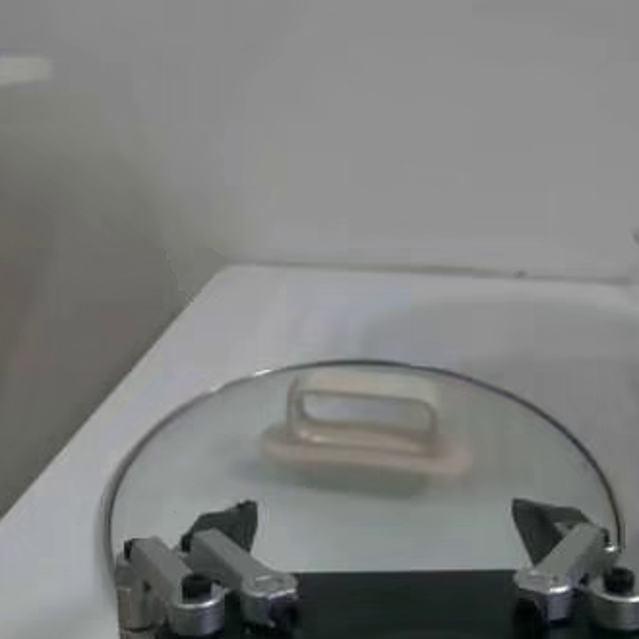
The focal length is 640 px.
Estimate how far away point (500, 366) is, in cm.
49.5
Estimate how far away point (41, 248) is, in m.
0.726
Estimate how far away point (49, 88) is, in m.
0.645
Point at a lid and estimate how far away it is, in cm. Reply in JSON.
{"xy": [380, 454], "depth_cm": 34.7}
